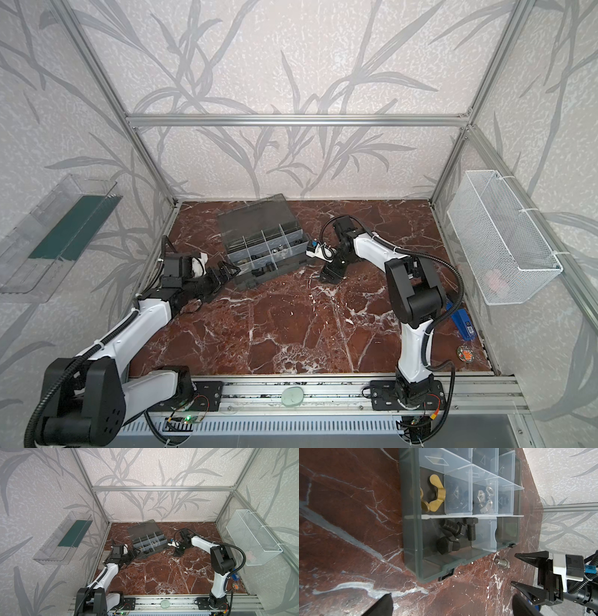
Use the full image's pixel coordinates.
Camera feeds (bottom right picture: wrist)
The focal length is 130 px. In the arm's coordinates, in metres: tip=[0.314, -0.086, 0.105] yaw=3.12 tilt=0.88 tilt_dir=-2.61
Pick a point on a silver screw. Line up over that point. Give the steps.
Silver screw: pixel (501, 563)
Where the gripper would land: (417, 581)
Offset right in the picture ≈ 0.276 m
Offset up in the picture ≈ -0.050 m (measured in the arm's xy plane; from this camera angle, the point appears above the landing spot)
Picture right, in the arm's axes = (cos(yaw), sin(yaw)) = (cos(3.12), sin(3.12)) = (-1.000, 0.022)
Picture up, in the arm's axes = (-sin(yaw), cos(yaw)) = (-0.022, -1.000)
Move = offset right * picture right + offset up * picture up = 0.276 * (-1.000, 0.022) + (-0.050) * (-0.022, -1.000) = (-0.275, 0.056) m
Target = tip + move = (0.314, -0.086) + (-0.275, 0.056) = (0.039, -0.030) m
Length of the move = sqrt((-0.275)^2 + 0.056^2) = 0.281 m
Lined up before moving (within 0.02 m)? 0.281 >= 0.02, so no
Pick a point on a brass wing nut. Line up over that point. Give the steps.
Brass wing nut: pixel (441, 494)
Where the gripper would land: (417, 581)
Offset right in the picture ≈ 0.055 m
Offset up in the picture ≈ 0.095 m
Picture right, in the arm's axes = (cos(yaw), sin(yaw)) = (cos(3.12), sin(3.12)) = (-1.000, 0.022)
Picture up, in the arm's axes = (-sin(yaw), cos(yaw)) = (-0.022, -1.000)
Move = offset right * picture right + offset up * picture up = 0.055 * (-1.000, 0.022) + 0.095 * (-0.022, -1.000) = (-0.057, -0.094) m
Target = tip + move = (0.314, -0.086) + (-0.057, -0.094) = (0.257, -0.180) m
Length of the move = sqrt((-0.057)^2 + (-0.094)^2) = 0.110 m
Lined up before moving (within 0.02 m)? 0.110 >= 0.02, so no
